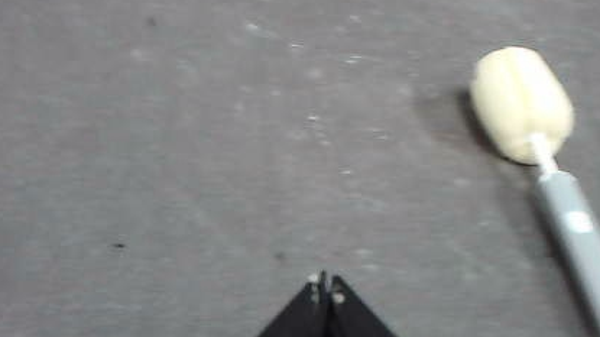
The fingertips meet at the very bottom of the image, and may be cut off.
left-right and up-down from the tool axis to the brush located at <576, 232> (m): 0.129 right / 0.082 down
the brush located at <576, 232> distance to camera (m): 0.344
